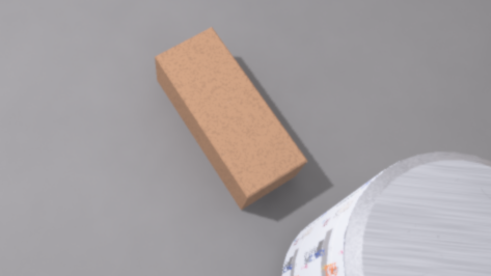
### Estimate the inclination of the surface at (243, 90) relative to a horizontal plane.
0°.

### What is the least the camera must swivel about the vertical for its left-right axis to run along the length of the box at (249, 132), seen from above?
56°.

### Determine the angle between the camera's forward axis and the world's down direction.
21°.

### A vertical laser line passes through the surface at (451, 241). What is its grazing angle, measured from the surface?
90°.

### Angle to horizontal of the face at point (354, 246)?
45°.

